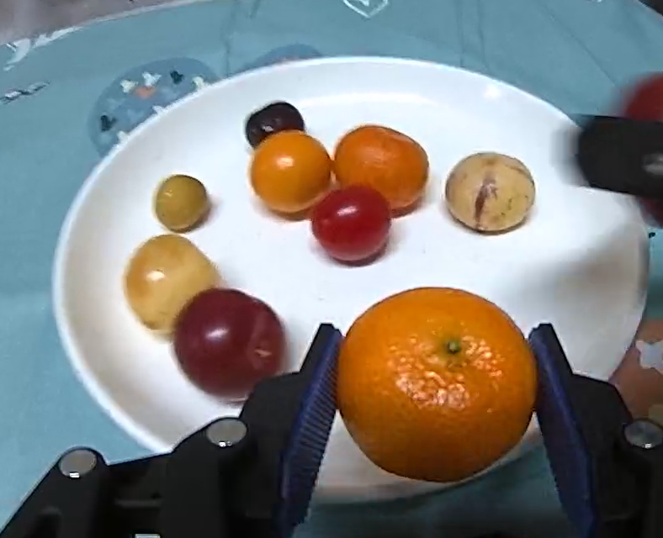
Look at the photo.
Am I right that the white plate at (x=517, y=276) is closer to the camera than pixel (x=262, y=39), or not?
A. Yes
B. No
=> A.
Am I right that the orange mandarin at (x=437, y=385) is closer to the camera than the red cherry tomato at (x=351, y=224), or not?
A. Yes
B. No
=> A.
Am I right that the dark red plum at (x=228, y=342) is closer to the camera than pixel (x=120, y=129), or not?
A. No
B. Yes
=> B.
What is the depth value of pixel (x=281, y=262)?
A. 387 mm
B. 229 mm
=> B.
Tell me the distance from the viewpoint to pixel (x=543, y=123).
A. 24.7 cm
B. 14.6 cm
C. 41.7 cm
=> A.
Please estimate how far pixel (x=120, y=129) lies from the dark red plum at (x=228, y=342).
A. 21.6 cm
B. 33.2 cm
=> A.
